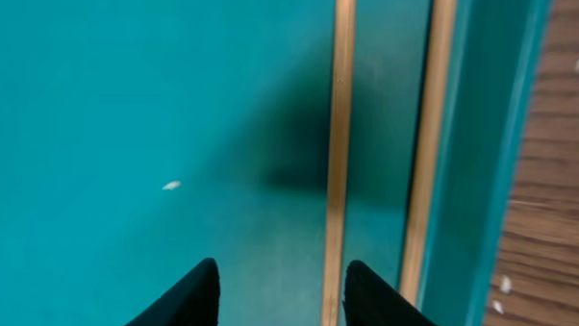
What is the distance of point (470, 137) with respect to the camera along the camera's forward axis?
106 millimetres

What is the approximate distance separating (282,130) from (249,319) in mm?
86

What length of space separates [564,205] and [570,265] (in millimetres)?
23

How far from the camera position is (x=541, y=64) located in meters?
0.107

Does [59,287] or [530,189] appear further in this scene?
[59,287]

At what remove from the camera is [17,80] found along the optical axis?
0.459ft

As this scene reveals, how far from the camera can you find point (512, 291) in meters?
0.120

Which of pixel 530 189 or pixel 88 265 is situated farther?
pixel 88 265

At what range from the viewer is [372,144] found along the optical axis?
0.117m

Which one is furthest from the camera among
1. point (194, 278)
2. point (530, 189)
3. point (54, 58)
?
point (54, 58)

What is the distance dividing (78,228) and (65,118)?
0.172ft

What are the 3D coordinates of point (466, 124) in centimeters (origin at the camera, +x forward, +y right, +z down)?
(10.7, 6.0, -1.3)

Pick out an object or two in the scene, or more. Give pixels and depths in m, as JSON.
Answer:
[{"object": "flat teal plastic tray", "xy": [120, 105], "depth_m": 0.133}]

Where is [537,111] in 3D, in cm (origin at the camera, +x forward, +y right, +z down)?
(10.9, 8.6, -1.8)

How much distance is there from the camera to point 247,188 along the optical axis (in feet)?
0.422

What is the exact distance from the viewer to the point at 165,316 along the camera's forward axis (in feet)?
0.198

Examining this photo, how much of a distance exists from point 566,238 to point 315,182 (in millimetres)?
92

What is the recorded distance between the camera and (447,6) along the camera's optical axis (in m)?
0.104
